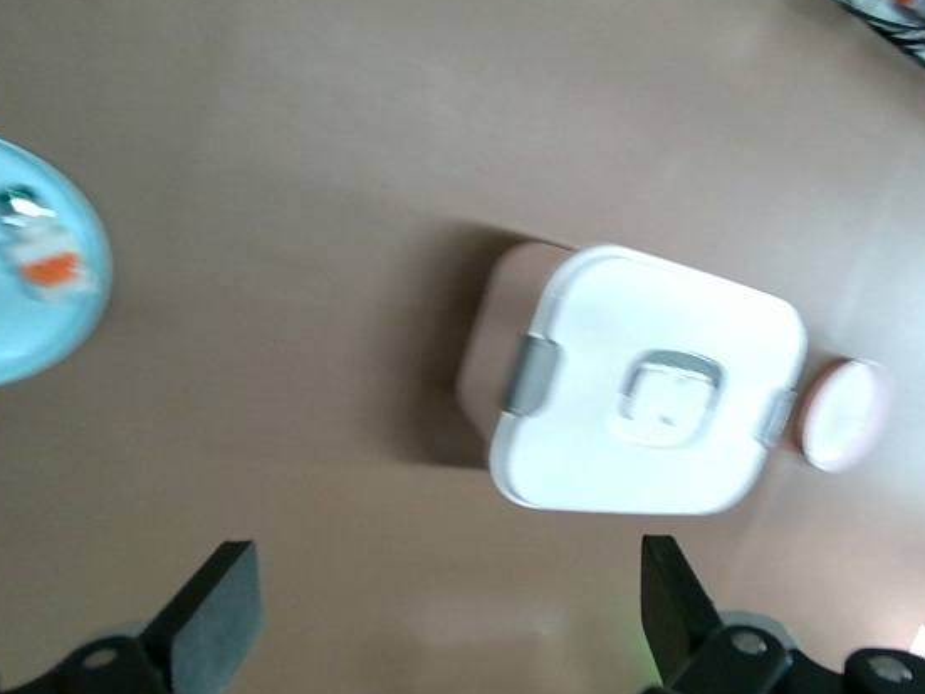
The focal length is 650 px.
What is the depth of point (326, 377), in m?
0.60
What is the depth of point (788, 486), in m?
1.00
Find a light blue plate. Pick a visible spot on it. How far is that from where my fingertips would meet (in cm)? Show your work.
Where the fingertips would meet: pixel (453, 552), depth ≈ 16.4 cm
Light blue plate: pixel (9, 333), depth ≈ 47.7 cm
Ahead = object depth − fingertip depth = 47.7 − 16.4 = 31.3 cm
Right of the fingertips ≈ -34.9 cm
Down from the fingertips ≈ -4.2 cm
Straight-line distance = √(ahead² + right² + down²) = √(31.3² + (-34.9)² + (-4.2)²) = 47.1 cm
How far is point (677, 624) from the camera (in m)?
0.12
